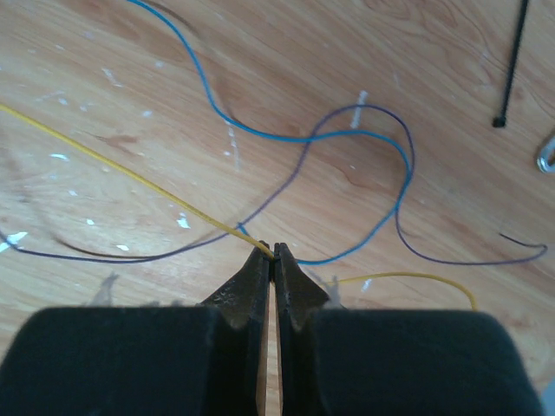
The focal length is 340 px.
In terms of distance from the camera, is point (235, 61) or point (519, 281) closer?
point (235, 61)

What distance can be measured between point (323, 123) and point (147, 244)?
147 millimetres

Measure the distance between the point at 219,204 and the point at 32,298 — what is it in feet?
0.460

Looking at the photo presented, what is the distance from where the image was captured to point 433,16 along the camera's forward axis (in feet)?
0.745

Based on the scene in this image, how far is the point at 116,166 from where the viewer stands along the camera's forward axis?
20.9 centimetres

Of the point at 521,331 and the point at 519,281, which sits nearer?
the point at 519,281

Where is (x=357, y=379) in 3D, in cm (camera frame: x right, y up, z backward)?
(0.9, -1.8, -3.5)

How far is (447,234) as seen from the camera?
11.28 inches

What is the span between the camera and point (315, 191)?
24.7 centimetres

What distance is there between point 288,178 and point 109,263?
0.444 ft

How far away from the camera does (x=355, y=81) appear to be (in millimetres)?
229

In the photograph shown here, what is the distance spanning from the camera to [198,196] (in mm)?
229

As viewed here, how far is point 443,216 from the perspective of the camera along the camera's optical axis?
0.280 metres

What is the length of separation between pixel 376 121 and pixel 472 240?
0.478ft

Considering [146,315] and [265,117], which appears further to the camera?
[265,117]

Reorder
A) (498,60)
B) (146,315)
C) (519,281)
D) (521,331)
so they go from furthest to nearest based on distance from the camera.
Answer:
(521,331) > (519,281) > (498,60) > (146,315)

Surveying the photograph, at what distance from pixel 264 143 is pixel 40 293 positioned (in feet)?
0.595

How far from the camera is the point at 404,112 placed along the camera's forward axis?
24.4 centimetres

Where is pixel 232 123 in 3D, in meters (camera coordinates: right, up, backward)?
(-0.027, 0.053, -0.218)

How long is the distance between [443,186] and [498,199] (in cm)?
5.9

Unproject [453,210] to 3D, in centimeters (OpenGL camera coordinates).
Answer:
(15.0, -0.4, -28.0)

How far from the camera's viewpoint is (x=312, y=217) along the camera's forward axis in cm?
25.3

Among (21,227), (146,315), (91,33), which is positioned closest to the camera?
(146,315)
